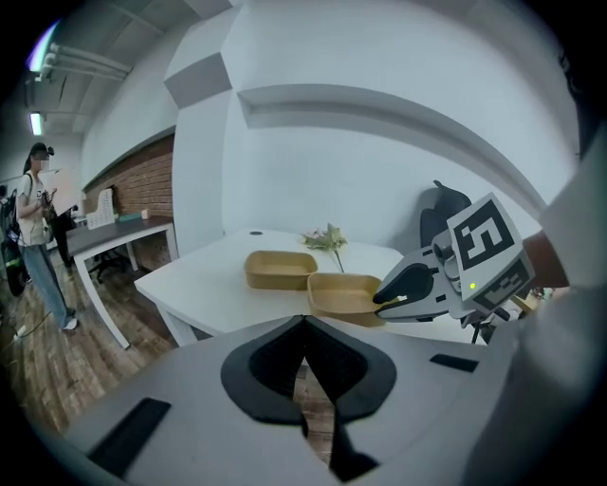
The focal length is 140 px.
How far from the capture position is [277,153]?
0.70m

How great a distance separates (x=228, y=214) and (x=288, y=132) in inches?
21.42

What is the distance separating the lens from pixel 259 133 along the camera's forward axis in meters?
0.68

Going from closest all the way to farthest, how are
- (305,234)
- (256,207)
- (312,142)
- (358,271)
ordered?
1. (358,271)
2. (305,234)
3. (312,142)
4. (256,207)

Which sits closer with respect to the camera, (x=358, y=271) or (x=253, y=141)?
(x=358, y=271)

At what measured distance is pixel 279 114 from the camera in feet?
2.06

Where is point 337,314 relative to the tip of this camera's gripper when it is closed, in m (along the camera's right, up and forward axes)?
(0.040, -0.047, 0.079)

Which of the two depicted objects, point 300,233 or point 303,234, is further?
point 300,233

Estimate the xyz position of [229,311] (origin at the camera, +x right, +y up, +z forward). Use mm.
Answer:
(-129, -119, 223)

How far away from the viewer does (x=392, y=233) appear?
28.86 inches

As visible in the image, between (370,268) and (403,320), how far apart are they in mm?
325

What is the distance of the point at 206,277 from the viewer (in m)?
0.30

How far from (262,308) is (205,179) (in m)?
0.71

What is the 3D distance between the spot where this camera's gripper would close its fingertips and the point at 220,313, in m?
0.20

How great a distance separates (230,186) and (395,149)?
0.88 meters

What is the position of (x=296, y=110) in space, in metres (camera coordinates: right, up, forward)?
(-0.038, 0.726, 0.611)

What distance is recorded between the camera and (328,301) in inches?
11.12

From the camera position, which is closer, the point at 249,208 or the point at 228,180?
the point at 228,180

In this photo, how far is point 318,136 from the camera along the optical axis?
2.114 feet

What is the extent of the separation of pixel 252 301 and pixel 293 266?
16.4 centimetres

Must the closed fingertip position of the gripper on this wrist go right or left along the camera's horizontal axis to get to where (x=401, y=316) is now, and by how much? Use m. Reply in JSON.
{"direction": "right", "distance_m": 0.113}

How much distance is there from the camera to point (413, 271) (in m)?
0.17

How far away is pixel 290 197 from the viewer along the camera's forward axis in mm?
765

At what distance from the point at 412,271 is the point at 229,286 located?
34.1 cm

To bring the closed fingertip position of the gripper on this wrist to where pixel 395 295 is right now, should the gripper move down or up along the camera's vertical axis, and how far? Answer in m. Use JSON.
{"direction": "down", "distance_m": 0.026}

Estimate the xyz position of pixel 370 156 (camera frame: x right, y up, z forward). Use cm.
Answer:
(34.6, 45.7, 63.6)

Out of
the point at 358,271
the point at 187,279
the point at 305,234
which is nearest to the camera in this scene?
the point at 187,279
